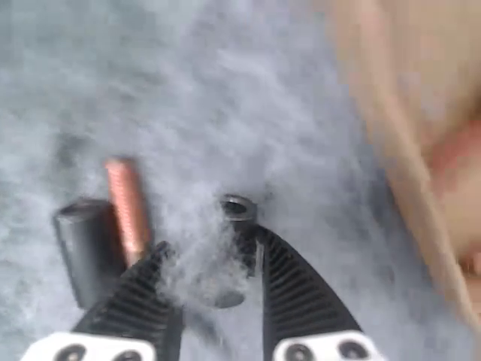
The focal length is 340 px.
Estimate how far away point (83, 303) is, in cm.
12.0
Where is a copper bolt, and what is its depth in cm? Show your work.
Location: (126, 210)
Edge pixels: (115, 213), (147, 205)
Size in pixels = √((147 - 115)² + (213 - 205)²) = 33 px
Physical size ≈ 1.1 cm
Depth = focal length · physical size / size in pixels = 340 · 1.1 / 33 = 11.3 cm
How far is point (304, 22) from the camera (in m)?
0.108
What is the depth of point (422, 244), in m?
0.133
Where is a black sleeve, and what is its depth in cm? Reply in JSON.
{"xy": [238, 210], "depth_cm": 11.8}
